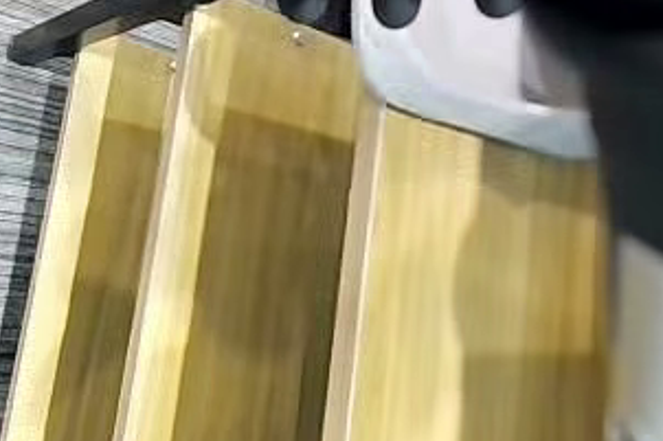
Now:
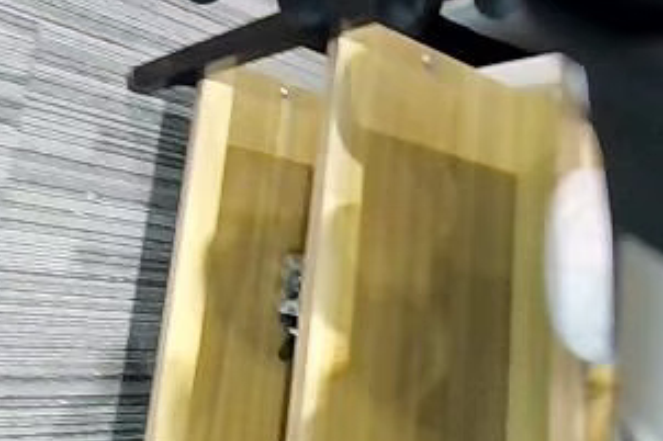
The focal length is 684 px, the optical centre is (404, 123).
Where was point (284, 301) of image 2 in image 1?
hidden
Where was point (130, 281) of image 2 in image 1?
[7, 258]
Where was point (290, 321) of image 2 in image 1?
hidden
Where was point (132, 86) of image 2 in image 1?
[12, 56]
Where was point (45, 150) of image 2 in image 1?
out of view
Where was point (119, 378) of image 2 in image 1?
out of view
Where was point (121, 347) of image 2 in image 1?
out of view
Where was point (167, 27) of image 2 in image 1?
out of view
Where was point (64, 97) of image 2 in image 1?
out of view
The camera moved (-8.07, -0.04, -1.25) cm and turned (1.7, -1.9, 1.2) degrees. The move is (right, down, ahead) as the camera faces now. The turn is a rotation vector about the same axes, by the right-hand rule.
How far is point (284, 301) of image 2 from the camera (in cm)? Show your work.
Match in image 1: hidden, so can't triangulate
Depth by eye ~ 61.9 cm
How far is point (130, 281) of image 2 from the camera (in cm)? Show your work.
Match in image 1: (7, 258)
Lens distortion: small
Without the rotation = (7, 258) rotated by (-1.7, 1.9, -1.2) degrees = (37, 285)
Parallax in x = 37 - 130 = -93 px
Pixels from centre = 37 - 404 = -367 px
Depth = (focal length * move right - pixels from centre * move ahead) / parallax = (684 * (-8.07) - (-367) * (-1.25)) / (-93) = (-5519.88 - 458.75) / (-93) = -5978.63 / (-93) = 64.3 cm
